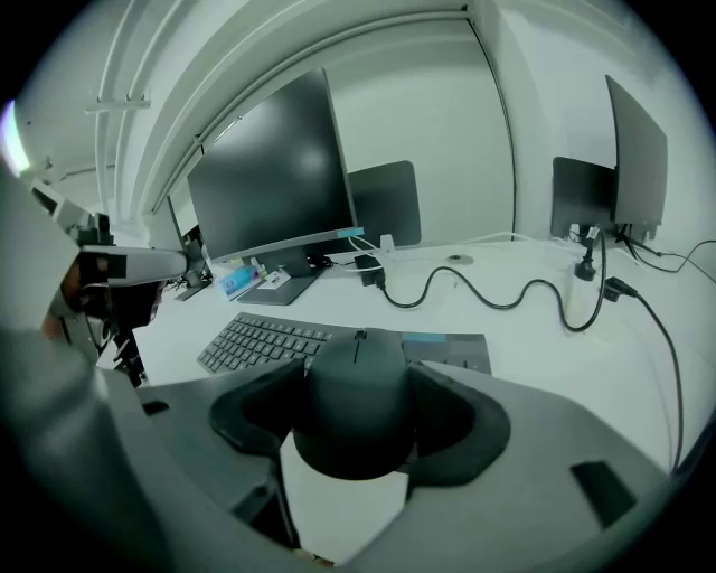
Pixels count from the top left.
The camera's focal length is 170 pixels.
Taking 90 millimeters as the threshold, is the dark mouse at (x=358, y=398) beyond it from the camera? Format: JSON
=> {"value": false}
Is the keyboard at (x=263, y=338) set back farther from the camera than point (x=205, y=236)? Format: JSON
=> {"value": false}
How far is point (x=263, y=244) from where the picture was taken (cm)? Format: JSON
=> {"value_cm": 36}
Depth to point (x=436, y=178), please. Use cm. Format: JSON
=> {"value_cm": 60}
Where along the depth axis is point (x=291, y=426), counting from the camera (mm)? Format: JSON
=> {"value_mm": 70}
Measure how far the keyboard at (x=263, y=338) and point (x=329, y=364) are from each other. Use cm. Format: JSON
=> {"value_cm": 20}
